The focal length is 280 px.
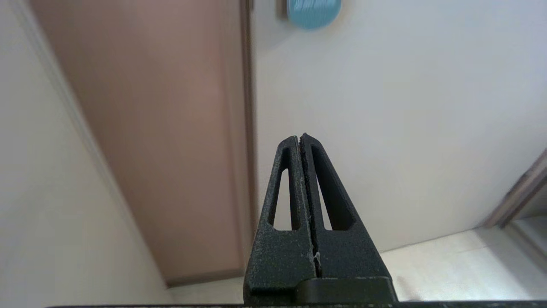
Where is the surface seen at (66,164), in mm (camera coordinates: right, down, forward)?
(-304, 13, 404)

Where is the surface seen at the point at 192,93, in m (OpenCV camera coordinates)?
(-0.162, -0.125, 0.556)

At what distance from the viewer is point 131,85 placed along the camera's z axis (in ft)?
1.728

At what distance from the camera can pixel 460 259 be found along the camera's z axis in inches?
38.40

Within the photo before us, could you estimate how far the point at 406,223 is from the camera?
916 mm

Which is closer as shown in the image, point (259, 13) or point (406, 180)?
point (259, 13)

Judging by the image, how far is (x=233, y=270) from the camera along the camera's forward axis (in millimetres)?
954

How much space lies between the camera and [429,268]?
955 millimetres

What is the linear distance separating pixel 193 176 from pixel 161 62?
0.281 m

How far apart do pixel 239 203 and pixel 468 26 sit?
63.8 cm

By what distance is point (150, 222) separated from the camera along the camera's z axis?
75.9cm

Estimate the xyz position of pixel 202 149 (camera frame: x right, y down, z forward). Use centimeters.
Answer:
(-16.3, -1.5, 64.1)

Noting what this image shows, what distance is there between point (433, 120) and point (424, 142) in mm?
59

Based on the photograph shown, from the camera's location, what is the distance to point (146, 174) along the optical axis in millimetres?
659

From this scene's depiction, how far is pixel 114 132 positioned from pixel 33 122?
9.27 inches

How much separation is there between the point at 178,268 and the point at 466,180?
0.946 metres

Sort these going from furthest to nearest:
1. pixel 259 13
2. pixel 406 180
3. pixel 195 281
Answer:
pixel 195 281 > pixel 406 180 > pixel 259 13

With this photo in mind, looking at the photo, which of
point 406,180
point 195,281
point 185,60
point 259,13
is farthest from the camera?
point 195,281

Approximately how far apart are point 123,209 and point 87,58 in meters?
0.301

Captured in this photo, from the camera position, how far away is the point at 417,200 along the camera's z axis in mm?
838

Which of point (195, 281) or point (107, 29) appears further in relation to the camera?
point (195, 281)

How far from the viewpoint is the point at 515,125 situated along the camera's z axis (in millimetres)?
725

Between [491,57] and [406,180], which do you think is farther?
[406,180]
